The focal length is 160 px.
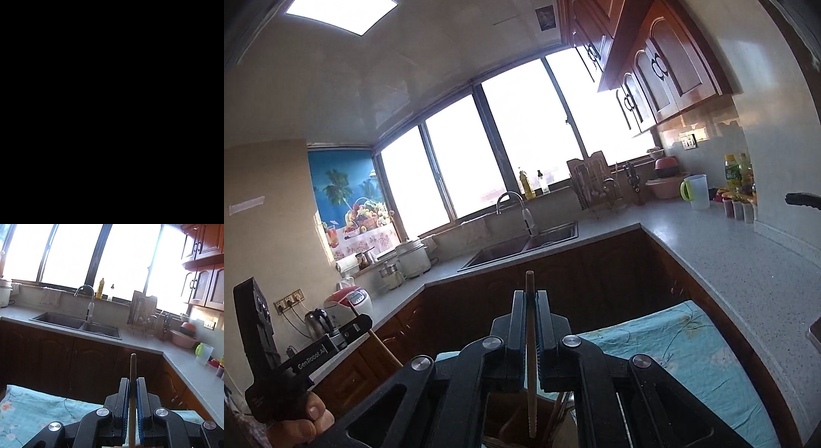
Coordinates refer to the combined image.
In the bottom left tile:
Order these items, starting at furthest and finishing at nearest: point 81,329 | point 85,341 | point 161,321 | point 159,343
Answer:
point 161,321, point 159,343, point 81,329, point 85,341

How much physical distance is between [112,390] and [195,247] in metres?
1.568

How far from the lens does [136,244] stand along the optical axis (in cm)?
166.4

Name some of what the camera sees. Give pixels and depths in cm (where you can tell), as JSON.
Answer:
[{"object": "sink", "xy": [77, 323]}, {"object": "dish rack", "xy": [146, 315], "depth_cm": 150.4}, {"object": "turquoise floral cloth", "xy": [19, 419], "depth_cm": 36.2}, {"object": "wooden chopstick", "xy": [132, 419]}]

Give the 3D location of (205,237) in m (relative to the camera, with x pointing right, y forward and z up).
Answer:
(0.817, 1.041, 0.922)

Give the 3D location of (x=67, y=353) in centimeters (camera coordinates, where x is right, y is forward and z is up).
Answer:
(-35.4, 120.1, -13.6)

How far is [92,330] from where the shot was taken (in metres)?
1.406

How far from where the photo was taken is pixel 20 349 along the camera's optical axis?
117.8cm

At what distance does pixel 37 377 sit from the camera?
125.2 cm

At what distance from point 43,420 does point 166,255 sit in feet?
6.622

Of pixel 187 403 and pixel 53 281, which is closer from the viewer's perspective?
pixel 187 403

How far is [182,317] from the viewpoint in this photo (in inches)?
69.09

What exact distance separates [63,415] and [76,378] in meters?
0.836

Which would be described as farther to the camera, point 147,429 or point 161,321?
point 161,321

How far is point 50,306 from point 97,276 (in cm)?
63.8

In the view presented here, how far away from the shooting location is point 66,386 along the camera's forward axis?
127.9 cm

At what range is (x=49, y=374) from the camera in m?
1.245

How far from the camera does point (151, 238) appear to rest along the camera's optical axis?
1643 millimetres
